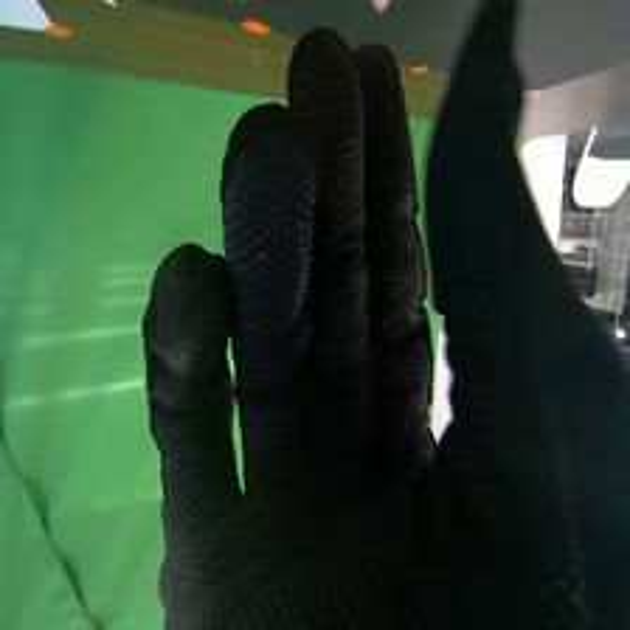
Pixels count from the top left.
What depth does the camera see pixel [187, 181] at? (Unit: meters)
1.064

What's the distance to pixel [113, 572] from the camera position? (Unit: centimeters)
111.6

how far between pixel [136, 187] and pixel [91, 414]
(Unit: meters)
0.444

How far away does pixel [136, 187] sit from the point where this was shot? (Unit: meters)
1.009

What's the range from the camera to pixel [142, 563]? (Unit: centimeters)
115.6

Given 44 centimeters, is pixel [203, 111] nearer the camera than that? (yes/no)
No

